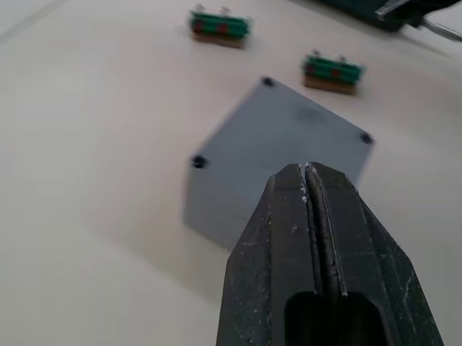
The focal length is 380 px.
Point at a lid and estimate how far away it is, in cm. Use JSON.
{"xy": [280, 132], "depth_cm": 18.9}
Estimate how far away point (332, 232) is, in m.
0.07
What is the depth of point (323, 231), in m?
0.07
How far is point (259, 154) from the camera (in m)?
0.18
